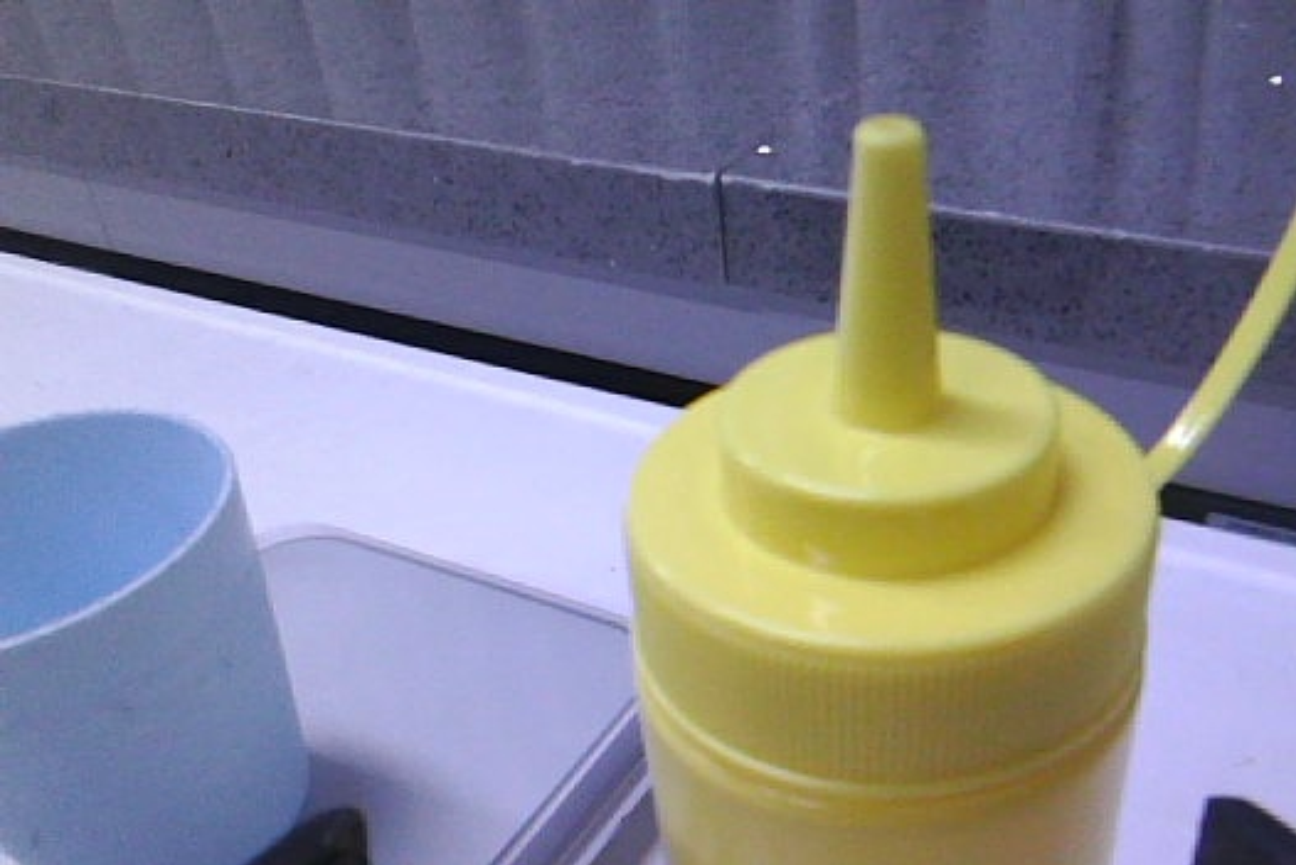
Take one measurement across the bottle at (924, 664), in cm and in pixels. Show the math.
True size ~ 6.0 cm
Endpoints: (634, 624), (1140, 694)
Size in the image = sqrt((1140 - 634)**2 + (694 - 624)**2) = 511 px
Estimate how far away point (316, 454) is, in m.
0.466
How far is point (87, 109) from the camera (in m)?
0.541
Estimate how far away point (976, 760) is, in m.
0.131
